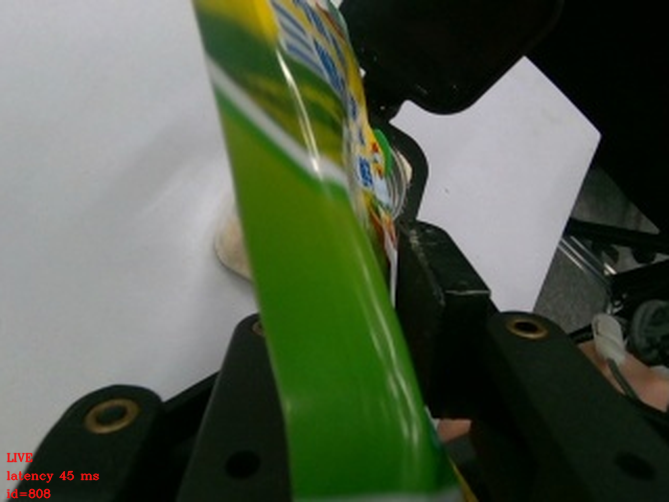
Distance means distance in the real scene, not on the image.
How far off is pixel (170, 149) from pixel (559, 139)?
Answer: Approximately 332 millimeters.
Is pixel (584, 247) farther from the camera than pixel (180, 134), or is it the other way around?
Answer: Pixel (584, 247) sits farther back.
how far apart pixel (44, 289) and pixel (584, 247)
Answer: The distance is about 1506 millimeters.
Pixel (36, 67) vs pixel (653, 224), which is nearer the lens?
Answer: Pixel (36, 67) is nearer the lens.
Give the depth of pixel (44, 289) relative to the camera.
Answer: I'd say 201 millimeters.
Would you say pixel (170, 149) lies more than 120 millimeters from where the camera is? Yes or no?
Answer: yes
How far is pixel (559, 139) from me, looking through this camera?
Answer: The camera is 405 millimeters from pixel (559, 139).
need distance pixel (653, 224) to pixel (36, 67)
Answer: About 1787 millimeters apart.
